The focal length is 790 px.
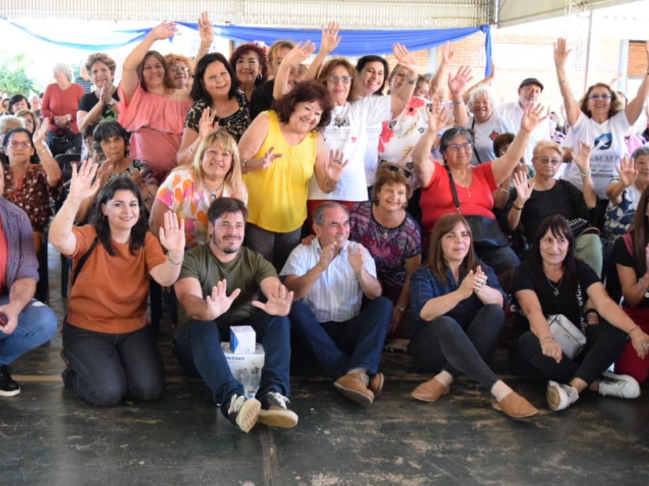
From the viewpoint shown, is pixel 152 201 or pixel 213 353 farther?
pixel 152 201

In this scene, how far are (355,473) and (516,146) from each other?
2259 millimetres

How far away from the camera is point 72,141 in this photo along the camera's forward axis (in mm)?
6943

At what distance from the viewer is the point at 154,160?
14.8 feet

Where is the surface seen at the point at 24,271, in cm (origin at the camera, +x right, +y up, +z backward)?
(-129, -12, -336)

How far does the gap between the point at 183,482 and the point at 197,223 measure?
143 centimetres

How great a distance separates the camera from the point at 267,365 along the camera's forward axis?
337 centimetres

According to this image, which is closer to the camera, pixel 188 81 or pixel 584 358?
pixel 584 358

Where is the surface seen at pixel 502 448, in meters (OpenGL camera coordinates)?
(0.69, -0.80, -3.12)

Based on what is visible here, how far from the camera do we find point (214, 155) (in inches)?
147

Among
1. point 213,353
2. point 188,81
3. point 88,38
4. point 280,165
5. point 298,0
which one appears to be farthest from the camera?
point 298,0

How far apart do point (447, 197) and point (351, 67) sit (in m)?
0.91

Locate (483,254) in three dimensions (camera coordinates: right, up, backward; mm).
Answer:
(898, -66, -4479)

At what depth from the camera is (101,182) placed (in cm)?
451

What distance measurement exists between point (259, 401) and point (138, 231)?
3.13ft

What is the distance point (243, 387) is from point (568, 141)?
3.12 meters

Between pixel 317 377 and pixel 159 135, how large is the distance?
1711 millimetres

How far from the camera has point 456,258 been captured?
3.80 m

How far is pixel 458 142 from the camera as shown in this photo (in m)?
4.40

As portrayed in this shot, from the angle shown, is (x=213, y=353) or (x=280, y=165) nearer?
(x=213, y=353)

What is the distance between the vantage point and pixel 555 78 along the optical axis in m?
18.0

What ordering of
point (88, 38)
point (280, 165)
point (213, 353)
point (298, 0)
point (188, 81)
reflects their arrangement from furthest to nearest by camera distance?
point (298, 0) > point (88, 38) > point (188, 81) > point (280, 165) > point (213, 353)

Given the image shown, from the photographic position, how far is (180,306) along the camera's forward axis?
3774 millimetres
